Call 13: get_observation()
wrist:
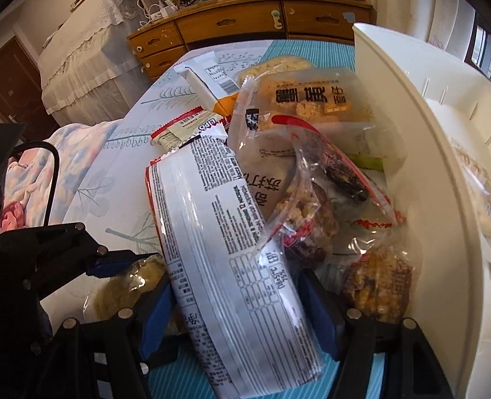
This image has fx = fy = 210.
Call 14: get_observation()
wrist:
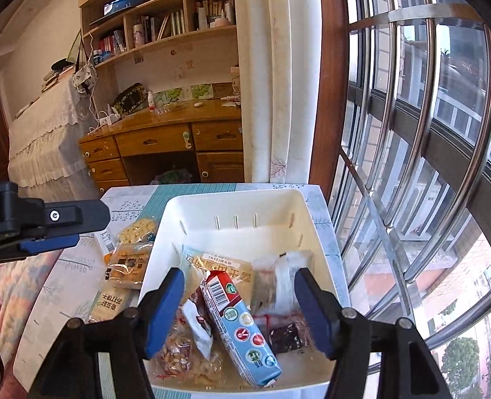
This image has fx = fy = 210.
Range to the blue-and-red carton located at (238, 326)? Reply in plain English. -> It's 20.4 cm away.
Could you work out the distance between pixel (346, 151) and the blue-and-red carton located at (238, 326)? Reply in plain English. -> About 56.3 cm.
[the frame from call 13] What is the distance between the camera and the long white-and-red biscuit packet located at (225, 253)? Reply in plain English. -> Maybe 9.3 cm.
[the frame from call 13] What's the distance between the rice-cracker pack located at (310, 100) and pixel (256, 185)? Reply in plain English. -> Around 7.7 cm, point to point.
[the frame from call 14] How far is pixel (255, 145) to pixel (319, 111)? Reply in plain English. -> About 24.3 cm apart.
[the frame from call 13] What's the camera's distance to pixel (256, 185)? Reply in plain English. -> Its depth is about 15.5 cm.
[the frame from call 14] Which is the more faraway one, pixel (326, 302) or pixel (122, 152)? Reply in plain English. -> That would be pixel (122, 152).
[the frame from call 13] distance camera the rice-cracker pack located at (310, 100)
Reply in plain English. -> Estimated at 13.7 cm.
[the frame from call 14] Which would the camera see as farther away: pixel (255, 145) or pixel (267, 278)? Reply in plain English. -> Pixel (255, 145) lies farther out.
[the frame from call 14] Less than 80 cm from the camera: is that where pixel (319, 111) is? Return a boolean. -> True
